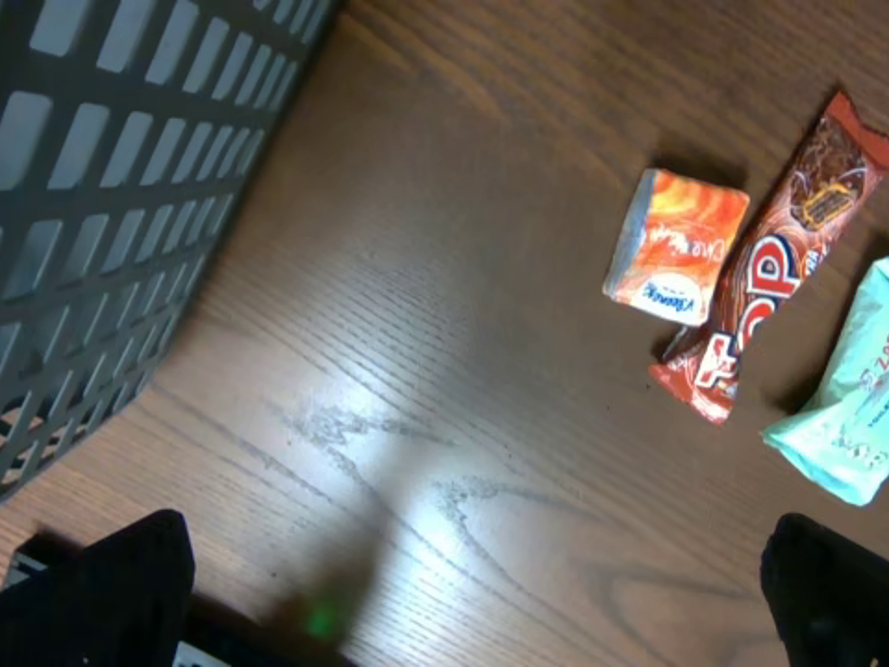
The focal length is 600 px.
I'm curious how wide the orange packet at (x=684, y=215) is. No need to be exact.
56 mm
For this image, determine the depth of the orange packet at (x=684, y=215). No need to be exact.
309 mm
